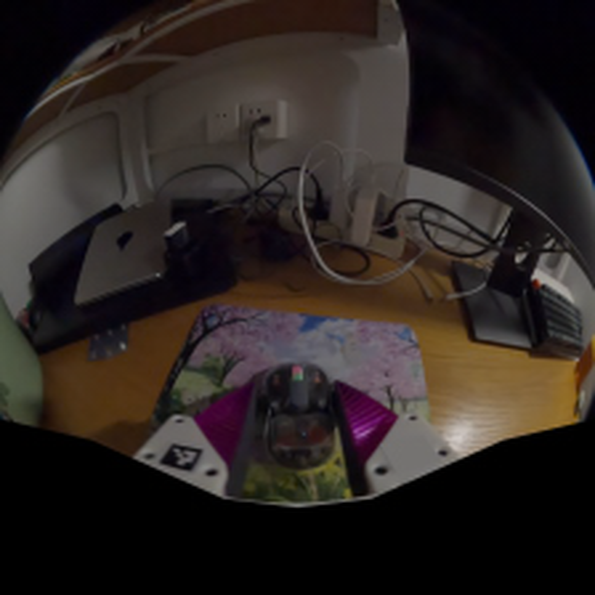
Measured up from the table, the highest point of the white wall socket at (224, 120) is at 0.25 meters.
